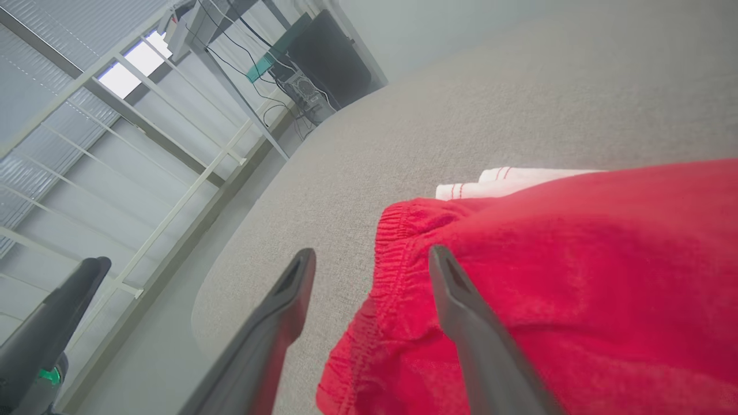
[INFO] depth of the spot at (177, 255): 2072 mm.
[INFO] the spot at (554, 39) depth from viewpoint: 241 mm.
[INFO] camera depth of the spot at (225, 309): 357 mm.
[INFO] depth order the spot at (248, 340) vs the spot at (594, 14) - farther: The spot at (594, 14).
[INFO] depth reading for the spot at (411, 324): 107 mm.
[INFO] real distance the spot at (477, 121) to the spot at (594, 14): 140 mm.
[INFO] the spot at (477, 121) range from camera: 232 mm.
